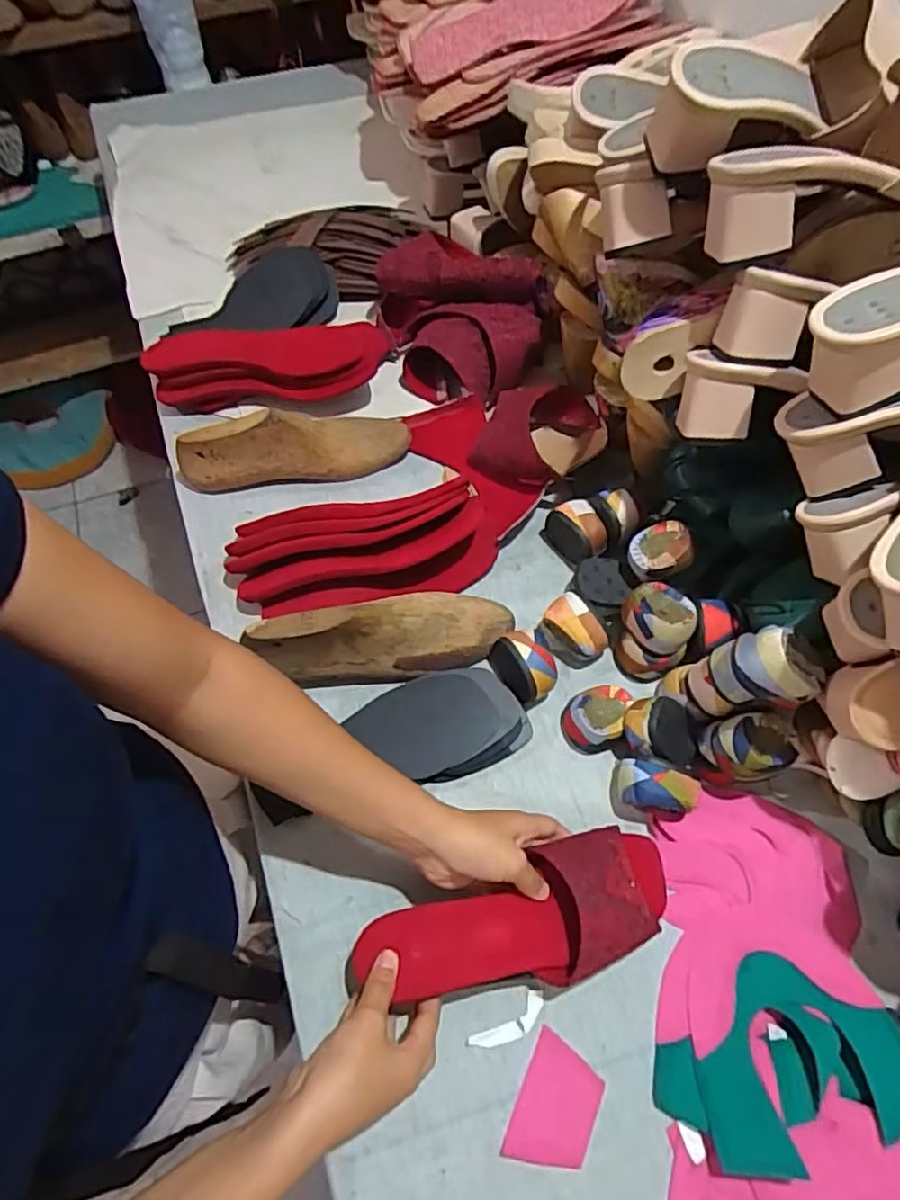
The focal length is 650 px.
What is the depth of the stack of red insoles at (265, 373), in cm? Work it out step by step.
Edge pixels: (141, 365), (389, 353)
True size ≈ 27.6 cm
Apparent size = √((389 − 141)² + (365 − 353)²) = 248 px
Depth = focal length × true size / apparent size = 650 × 27.6 / 248 = 72.3 cm
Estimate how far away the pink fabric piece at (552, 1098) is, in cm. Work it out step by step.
Edge pixels: (549, 1028), (508, 1159)
True size ≈ 9.7 cm
Apparent size = √((549 − 508)² + (1159 − 1028)²) = 137 px
Depth = focal length × true size / apparent size = 650 × 9.7 / 137 = 46.0 cm
